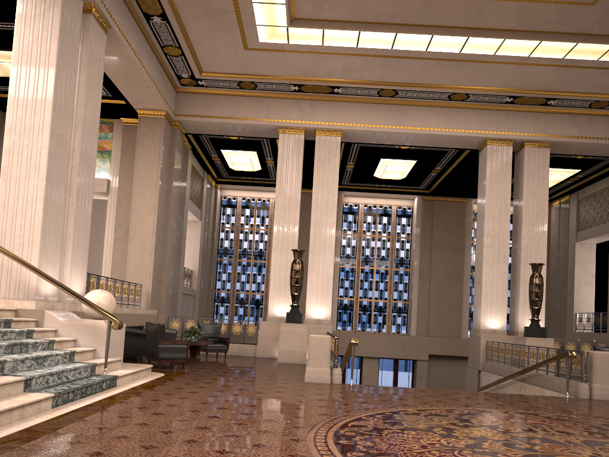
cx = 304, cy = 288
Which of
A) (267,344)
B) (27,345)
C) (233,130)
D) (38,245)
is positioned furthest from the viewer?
(233,130)

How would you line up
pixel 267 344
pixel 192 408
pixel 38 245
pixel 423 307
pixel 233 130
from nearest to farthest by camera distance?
pixel 192 408 → pixel 38 245 → pixel 267 344 → pixel 233 130 → pixel 423 307

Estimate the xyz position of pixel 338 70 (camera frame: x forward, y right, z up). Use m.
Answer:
(13.09, 0.84, 5.45)

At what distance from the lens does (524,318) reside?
1422cm

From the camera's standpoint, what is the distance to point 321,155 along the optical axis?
14524 mm

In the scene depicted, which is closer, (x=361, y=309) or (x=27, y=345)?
(x=27, y=345)

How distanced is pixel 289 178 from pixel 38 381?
10081mm

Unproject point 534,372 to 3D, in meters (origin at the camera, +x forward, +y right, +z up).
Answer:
(10.83, 4.75, -1.73)

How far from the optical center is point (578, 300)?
1900 centimetres

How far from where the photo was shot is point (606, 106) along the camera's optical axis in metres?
14.0

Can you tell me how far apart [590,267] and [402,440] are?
17.3 meters

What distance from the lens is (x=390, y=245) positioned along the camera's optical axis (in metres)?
21.7

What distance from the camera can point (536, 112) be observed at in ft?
47.2

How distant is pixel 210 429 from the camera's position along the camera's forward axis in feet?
15.7

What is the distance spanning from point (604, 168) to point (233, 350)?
13188 millimetres

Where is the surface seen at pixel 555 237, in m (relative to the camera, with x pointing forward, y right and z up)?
(20.65, 9.88, 2.03)

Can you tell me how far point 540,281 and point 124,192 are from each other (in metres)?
11.2

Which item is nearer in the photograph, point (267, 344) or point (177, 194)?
point (267, 344)

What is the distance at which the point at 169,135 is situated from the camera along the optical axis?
14425mm

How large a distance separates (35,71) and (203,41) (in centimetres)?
499

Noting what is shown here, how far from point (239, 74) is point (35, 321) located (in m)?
8.68

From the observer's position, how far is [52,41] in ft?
26.6

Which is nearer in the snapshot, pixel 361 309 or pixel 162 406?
pixel 162 406
